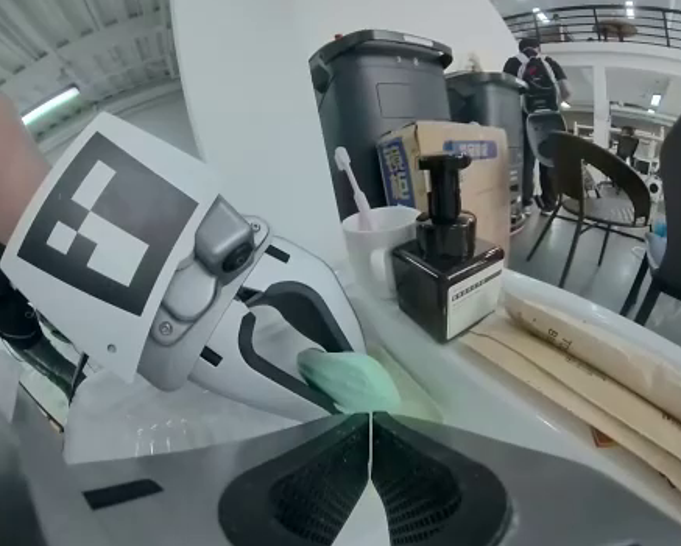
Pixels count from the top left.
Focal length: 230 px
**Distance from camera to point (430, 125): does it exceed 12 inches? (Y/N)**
Y.

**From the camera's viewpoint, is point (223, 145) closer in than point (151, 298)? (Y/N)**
N.

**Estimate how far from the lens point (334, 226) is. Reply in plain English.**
Point (334, 226) has a depth from the camera of 22.3 inches.

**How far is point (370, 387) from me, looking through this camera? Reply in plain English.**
Along the camera's viewing axis, point (370, 387) is 4.8 inches out.

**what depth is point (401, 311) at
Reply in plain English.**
Seen from the camera, point (401, 311) lies at a depth of 8.8 inches.

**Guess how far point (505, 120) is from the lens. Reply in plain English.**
Relative to the camera, point (505, 120) sits at a depth of 42.3 inches.

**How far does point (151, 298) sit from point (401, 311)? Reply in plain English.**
Point (151, 298) lies at a distance from point (401, 311) of about 7.8 inches.

